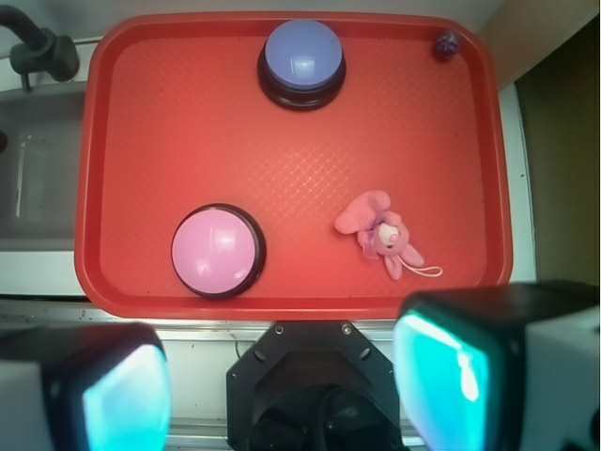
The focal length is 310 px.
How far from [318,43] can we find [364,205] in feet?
0.517

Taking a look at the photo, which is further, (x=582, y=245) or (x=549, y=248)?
(x=549, y=248)

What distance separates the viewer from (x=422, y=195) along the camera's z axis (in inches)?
11.81

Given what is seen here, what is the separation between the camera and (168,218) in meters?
0.294

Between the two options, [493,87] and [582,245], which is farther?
[493,87]

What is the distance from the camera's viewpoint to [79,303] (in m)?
0.287

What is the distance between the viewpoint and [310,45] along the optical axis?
0.927 feet

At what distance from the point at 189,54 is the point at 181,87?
3.9 centimetres

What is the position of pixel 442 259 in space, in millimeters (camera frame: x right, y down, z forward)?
(151, 29, 294)

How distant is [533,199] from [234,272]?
309mm

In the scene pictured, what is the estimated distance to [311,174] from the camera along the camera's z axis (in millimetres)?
300

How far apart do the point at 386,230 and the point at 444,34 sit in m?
0.218

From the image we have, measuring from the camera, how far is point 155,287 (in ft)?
0.947

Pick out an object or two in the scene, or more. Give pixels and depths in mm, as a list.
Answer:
- textured red tray (142,122): 303 mm
- pink button (218,250): 258 mm

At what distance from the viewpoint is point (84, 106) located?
0.305 metres

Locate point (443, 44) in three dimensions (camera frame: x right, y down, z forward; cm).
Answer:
(16.3, -19.1, 30.2)

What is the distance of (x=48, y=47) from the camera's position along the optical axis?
0.894 ft
